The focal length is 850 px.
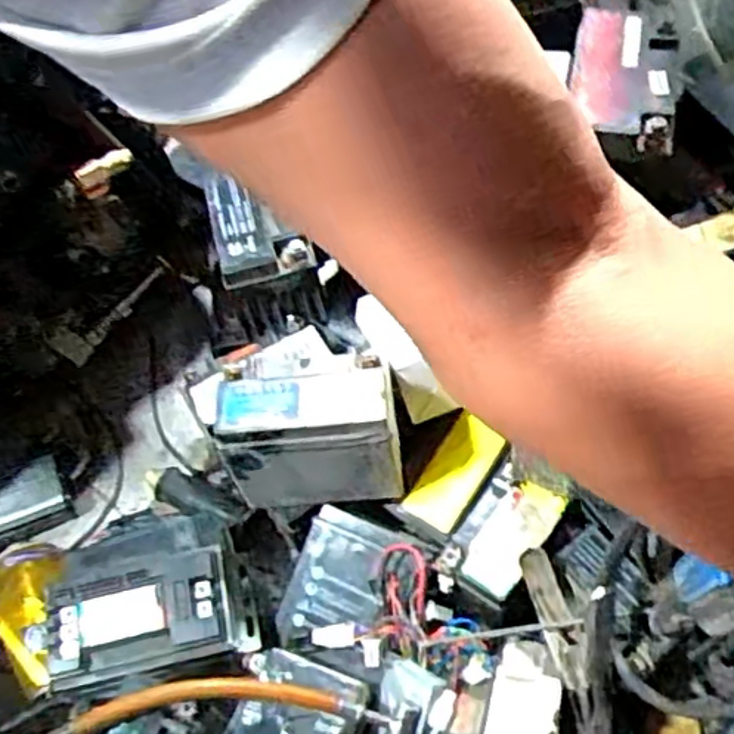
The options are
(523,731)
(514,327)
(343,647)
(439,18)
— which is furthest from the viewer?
(343,647)

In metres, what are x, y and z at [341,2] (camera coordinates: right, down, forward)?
(-0.006, -0.086, 0.209)

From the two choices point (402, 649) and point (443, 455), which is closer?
point (402, 649)

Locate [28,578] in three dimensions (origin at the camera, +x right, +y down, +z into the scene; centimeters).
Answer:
(-30.3, 19.0, 76.3)

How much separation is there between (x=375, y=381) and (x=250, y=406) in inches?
3.80

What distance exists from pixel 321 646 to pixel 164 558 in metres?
0.152

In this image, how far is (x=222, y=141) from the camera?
265 millimetres

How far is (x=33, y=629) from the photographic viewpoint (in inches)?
28.64

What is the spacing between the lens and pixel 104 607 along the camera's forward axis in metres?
0.682

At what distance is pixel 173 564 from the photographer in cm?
69.7

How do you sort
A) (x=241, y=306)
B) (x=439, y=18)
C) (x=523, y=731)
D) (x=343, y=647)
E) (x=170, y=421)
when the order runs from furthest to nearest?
(x=170, y=421) → (x=241, y=306) → (x=343, y=647) → (x=523, y=731) → (x=439, y=18)

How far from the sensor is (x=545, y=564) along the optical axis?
24.68 inches

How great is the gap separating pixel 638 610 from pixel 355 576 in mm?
226

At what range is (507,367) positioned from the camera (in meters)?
0.257

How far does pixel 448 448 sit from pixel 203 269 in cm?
34.8

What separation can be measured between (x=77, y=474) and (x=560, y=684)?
1.727 feet

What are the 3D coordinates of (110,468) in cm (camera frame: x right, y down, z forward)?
(-26.7, 10.8, 89.1)

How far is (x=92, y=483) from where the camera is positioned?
2.879 feet

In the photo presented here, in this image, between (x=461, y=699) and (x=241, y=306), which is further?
(x=241, y=306)

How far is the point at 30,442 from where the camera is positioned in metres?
0.892

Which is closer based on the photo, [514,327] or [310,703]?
[514,327]

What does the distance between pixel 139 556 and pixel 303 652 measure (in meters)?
0.165

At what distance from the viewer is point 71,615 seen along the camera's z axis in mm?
675
